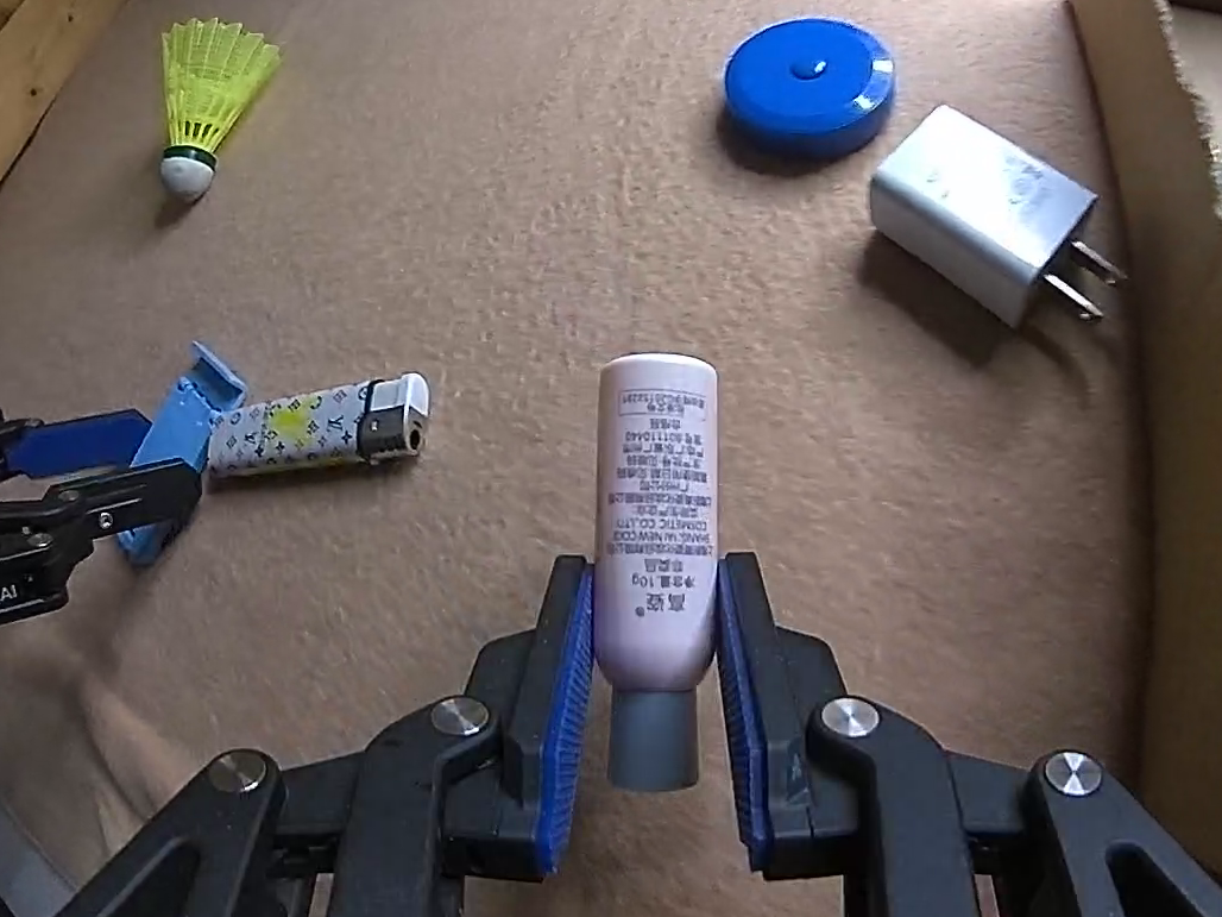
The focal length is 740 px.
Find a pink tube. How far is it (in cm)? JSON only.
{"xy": [656, 515], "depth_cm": 11.3}
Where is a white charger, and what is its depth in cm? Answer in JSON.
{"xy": [989, 230], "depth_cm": 14.8}
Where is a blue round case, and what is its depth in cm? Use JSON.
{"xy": [811, 87], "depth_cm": 18.9}
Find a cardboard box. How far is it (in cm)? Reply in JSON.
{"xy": [1161, 63], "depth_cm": 11.4}
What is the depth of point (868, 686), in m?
0.140
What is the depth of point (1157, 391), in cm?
13.6
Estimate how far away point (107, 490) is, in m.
0.171
